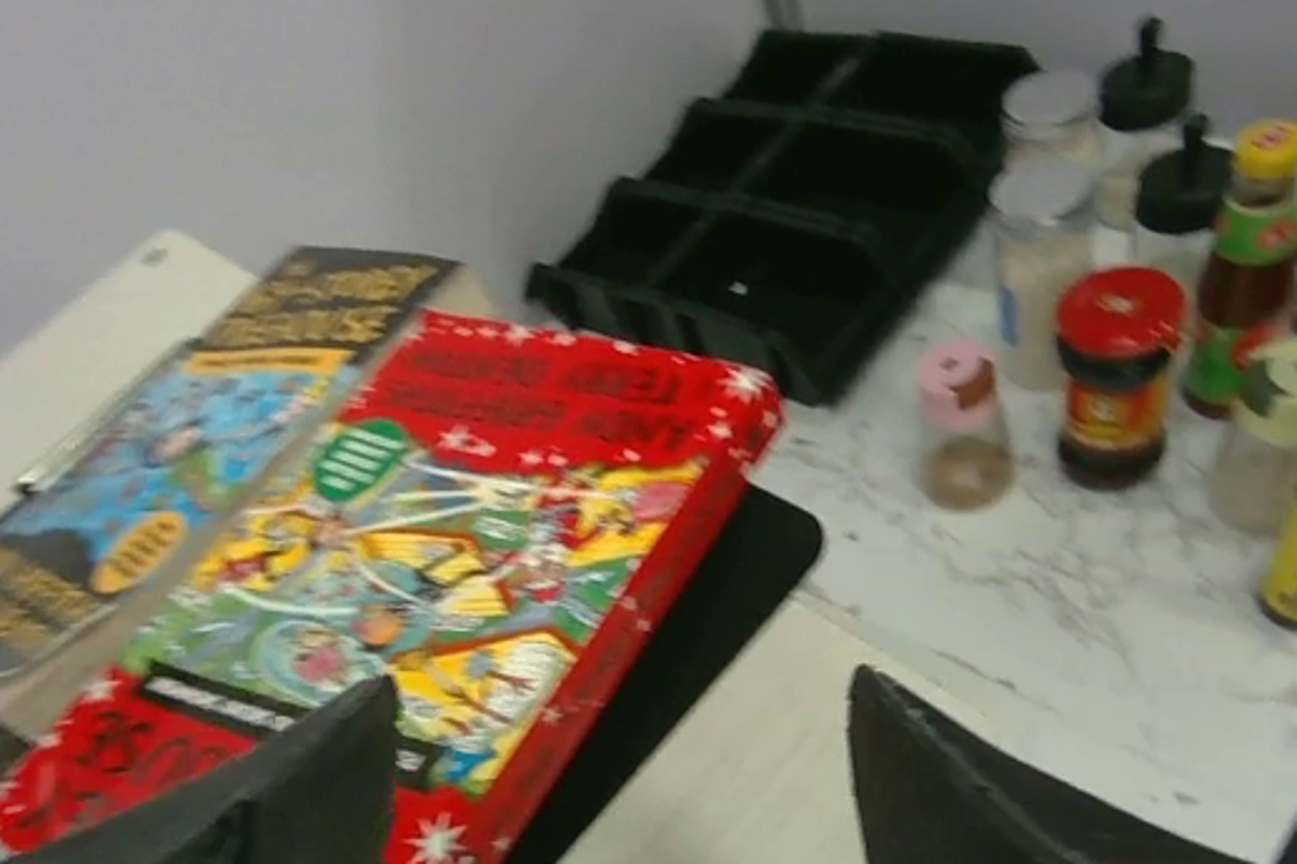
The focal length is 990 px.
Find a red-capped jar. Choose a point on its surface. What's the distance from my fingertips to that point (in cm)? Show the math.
Where the fingertips would meet: pixel (619, 697), depth ≈ 14.9 cm
Red-capped jar: pixel (1120, 319), depth ≈ 53.7 cm
Ahead = object depth - fingertip depth = 53.7 - 14.9 = 38.8 cm
Right of the fingertips ≈ 27.2 cm
Down from the fingertips ≈ -15.9 cm
Total distance = sqrt(ahead^2 + right^2 + down^2) = sqrt(38.8^2 + 27.2^2 + (-15.9)^2) = 50.0 cm
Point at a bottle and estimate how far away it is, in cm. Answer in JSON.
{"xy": [1248, 281], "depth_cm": 54.8}
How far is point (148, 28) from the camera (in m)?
0.620
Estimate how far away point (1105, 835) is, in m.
0.085
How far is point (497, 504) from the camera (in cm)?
25.9
